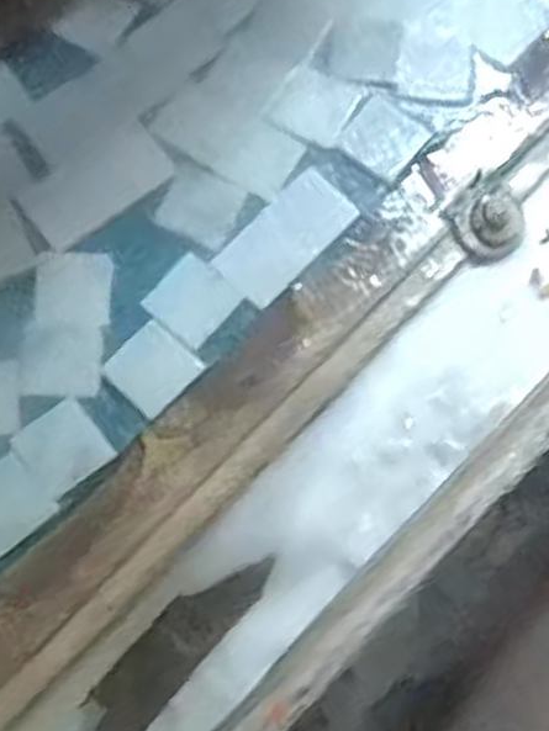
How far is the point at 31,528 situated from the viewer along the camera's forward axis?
0.55 meters

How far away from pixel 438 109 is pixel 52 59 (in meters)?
0.25

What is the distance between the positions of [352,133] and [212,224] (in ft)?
0.35

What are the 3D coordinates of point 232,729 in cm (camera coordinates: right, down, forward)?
(-2.0, 16.7, 41.9)

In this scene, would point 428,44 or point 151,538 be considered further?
point 428,44

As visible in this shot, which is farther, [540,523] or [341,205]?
[540,523]

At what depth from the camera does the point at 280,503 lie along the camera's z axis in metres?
0.57

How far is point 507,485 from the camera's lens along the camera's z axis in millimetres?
446

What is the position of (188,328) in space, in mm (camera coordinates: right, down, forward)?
(-52, -21, 583)

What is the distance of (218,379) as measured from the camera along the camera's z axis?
57.9 cm

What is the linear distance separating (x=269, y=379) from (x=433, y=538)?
179 mm

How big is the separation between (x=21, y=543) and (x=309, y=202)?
27.2 centimetres

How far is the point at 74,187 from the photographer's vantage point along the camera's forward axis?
608mm

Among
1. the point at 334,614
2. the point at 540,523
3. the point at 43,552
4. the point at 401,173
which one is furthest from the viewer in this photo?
the point at 540,523

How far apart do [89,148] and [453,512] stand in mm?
334

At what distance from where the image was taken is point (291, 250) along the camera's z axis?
597 millimetres

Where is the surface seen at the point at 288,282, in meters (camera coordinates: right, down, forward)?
(0.009, -0.050, 0.592)

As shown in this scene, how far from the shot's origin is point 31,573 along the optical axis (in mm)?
547

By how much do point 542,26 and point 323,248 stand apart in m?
0.21

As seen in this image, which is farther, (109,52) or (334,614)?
(109,52)

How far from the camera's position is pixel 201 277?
1.948ft

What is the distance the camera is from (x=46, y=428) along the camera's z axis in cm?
56.9

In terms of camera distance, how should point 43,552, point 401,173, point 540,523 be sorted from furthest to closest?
point 540,523 → point 401,173 → point 43,552
